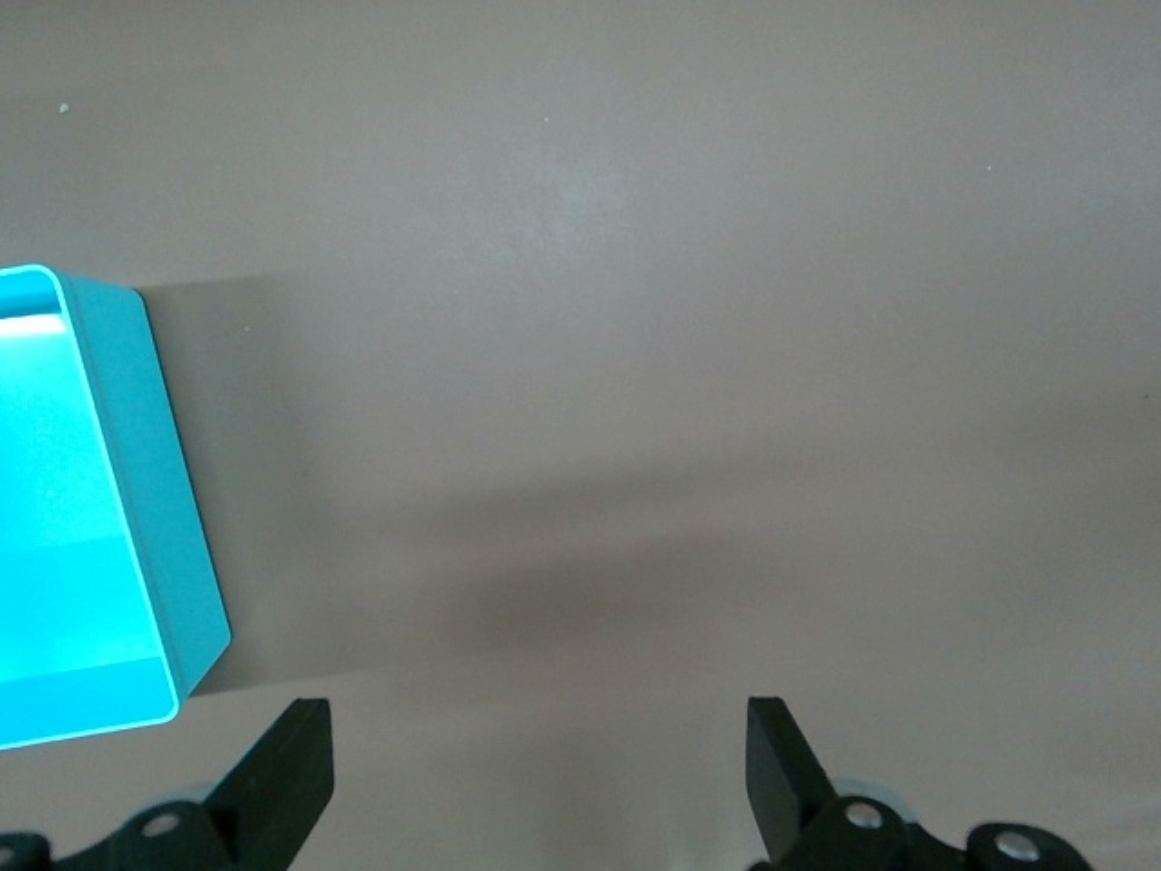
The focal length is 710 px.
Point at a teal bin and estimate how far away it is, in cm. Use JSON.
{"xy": [115, 626], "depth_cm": 58.8}
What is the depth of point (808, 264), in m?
0.545
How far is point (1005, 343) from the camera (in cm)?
56.0
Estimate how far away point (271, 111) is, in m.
0.517
